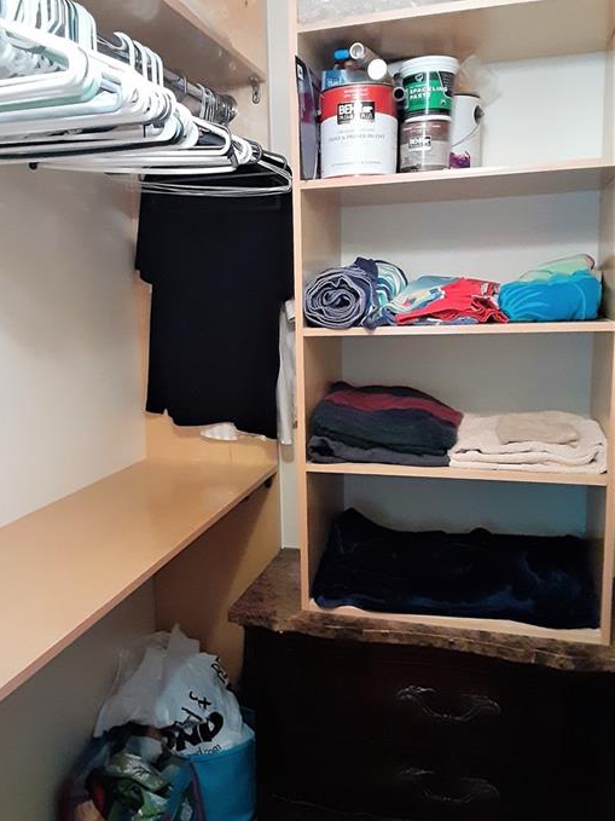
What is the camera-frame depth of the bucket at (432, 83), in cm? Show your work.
Opposite edges: (428, 56), (428, 116)
Physical size across the view ~ 12.7 cm
Size in pixels = 116 - 56 = 60 px
Focal length ~ 720 px
Distance = focal length * physical size / size in pixels = 720 * 12.7 / 60 = 152.4 cm
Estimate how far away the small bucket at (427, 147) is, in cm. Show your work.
Opposite edges: (424, 115), (424, 171)
Physical size across the view ~ 12.1 cm
Size in pixels = 171 - 115 = 56 px
Distance = focal length * physical size / size in pixels = 720 * 12.1 / 56 = 155.6 cm
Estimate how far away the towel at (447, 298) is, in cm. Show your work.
Opposite edges: (387, 308), (499, 306)
Physical size across the view ~ 24.8 cm
Size in pixels = sqrt((499 - 387)**2 + (308 - 306)**2) = 112 px
Distance = focal length * physical size / size in pixels = 720 * 24.8 / 112 = 159.4 cm
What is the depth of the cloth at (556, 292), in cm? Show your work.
Opposite edges: (498, 292), (602, 288)
Physical size across the view ~ 22.3 cm
Size in pixels = sqrt((602 - 498)**2 + (292 - 288)**2) = 104 px
Distance = focal length * physical size / size in pixels = 720 * 22.3 / 104 = 154.4 cm
